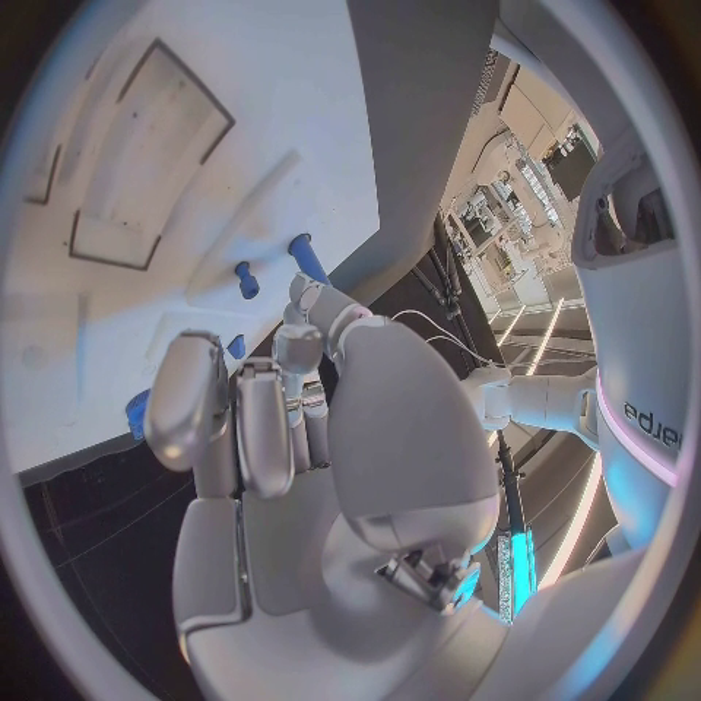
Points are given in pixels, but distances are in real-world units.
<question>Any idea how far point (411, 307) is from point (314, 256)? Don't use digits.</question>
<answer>fifty-nine centimetres</answer>
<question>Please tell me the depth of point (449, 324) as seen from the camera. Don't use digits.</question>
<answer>sixty-four centimetres</answer>
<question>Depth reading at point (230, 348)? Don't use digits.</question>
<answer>twenty-one centimetres</answer>
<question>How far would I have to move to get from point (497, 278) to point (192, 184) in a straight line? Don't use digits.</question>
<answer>three hundred seventy centimetres</answer>
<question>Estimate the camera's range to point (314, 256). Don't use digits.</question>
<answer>fifteen centimetres</answer>
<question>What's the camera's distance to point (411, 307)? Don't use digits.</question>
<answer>sixty-seven centimetres</answer>
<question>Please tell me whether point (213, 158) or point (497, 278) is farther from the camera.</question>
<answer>point (497, 278)</answer>
